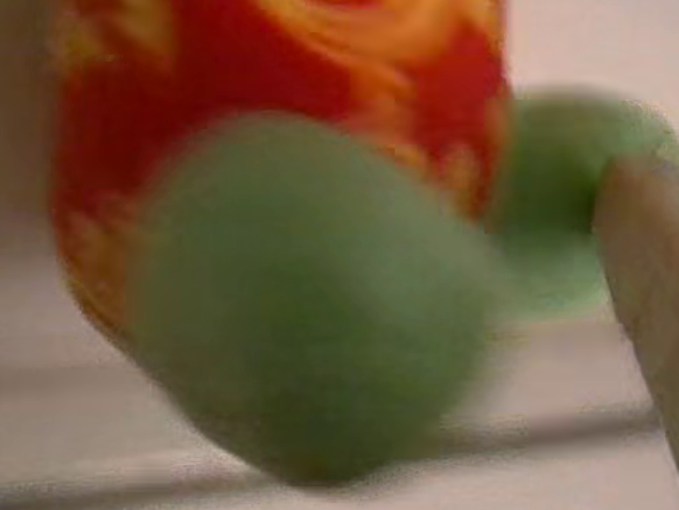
Query: Depth estimate for the point at x=90, y=461, please. [millimetres]
Result: about 171 mm
Query: I want the one farther from the camera, the point at x=28, y=192 or the point at x=618, y=404.
Result: the point at x=618, y=404
Query: Which of these is closer to the viewer: the point at x=430, y=505 or the point at x=67, y=377?
Result: the point at x=67, y=377
Query: Does the point at x=517, y=486 appear deeper in the image than the point at x=130, y=400?
Result: yes
Query: Judging from the image, how far is the point at x=517, y=486 from the point at x=28, y=192 (millimetres)?
Result: about 143 mm
Query: How far is the point at x=430, y=505 located from the point at x=618, y=404 (millimetres)?
Result: about 66 mm
Query: Could you tell me how far apart the point at x=67, y=377 and the point at x=130, y=400 really are (millimetres)?
Result: about 14 mm
